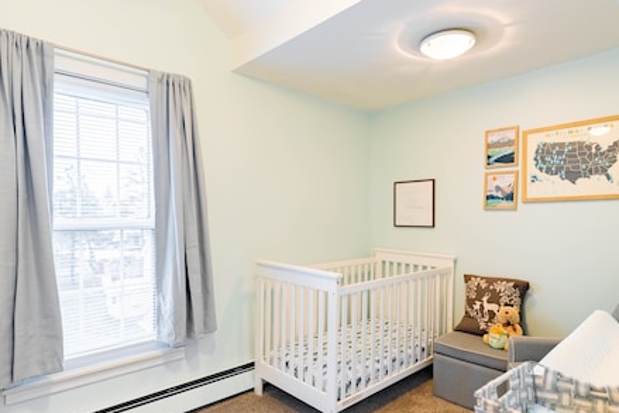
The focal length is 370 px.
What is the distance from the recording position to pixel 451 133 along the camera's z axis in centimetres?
287

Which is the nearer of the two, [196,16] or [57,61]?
[57,61]

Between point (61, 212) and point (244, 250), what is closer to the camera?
point (61, 212)

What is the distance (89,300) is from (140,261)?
32 cm

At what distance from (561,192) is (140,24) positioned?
8.92ft

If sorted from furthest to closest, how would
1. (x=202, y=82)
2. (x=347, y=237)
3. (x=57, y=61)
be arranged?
(x=347, y=237)
(x=202, y=82)
(x=57, y=61)

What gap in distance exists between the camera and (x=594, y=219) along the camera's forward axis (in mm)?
2155

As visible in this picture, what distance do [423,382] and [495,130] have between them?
1907 millimetres

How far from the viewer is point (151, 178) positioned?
226cm

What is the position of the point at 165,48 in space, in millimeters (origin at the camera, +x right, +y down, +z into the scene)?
(-827, -909, 2320)

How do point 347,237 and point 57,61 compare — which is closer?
point 57,61

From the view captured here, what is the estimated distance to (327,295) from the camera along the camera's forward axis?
207 cm

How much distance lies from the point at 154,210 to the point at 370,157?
2010 millimetres

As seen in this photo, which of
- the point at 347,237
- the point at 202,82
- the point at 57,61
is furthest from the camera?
the point at 347,237

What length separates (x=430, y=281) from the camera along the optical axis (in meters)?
2.65

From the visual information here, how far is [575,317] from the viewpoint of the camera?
220 cm

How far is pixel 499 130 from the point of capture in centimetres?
259

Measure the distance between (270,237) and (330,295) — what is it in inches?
34.1

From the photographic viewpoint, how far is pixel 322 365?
208 centimetres

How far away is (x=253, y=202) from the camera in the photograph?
8.72 feet

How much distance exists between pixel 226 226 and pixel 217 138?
57 centimetres

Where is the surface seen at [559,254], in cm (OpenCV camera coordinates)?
(163, 32, 228)

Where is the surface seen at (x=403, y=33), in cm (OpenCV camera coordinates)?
(51, -91, 202)
